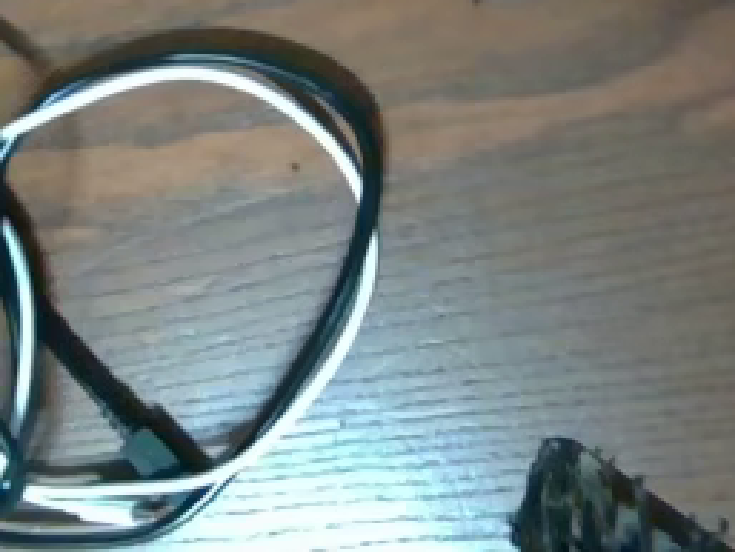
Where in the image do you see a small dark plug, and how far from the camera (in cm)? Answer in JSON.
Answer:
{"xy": [141, 450], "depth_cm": 23.7}

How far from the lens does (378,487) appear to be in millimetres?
235

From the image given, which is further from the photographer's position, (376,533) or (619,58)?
(376,533)

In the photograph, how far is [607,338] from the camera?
0.22 m

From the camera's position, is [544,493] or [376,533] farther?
[376,533]

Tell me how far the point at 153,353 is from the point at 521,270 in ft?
0.30

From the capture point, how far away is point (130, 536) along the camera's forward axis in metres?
0.24

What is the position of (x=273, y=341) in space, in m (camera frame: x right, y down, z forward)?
(-0.024, 0.016, 0.232)

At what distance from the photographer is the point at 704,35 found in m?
0.21

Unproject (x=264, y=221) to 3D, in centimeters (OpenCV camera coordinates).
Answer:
(-2.6, -1.3, 22.7)

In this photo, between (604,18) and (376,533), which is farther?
(376,533)

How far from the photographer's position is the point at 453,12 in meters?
0.21

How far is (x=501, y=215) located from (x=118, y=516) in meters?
0.12

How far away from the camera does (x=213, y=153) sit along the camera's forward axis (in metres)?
0.23

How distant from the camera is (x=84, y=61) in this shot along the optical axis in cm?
22.5

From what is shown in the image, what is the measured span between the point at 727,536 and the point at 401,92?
0.12 meters

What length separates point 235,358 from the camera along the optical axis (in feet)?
0.77

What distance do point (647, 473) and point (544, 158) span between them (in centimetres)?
7.5
